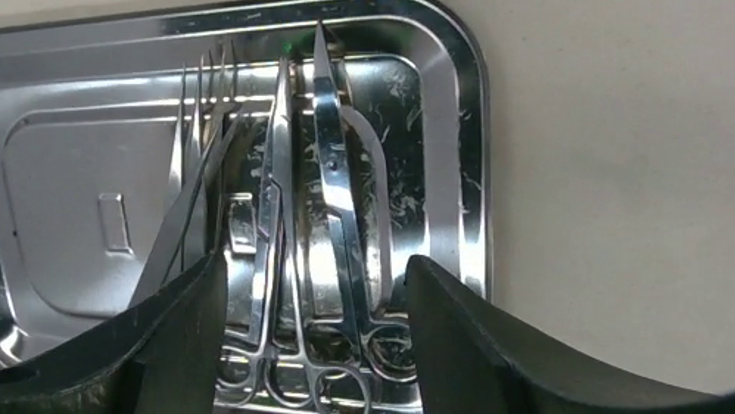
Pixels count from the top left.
The scissors @ (252,345) lies to the gripper's left.
The left/right gap between the gripper fingers and the steel tray @ (39,127) measures 11.8 cm left.
The approach-axis offset between the TCP and the steel tray @ (39,127) is 9.8 cm.
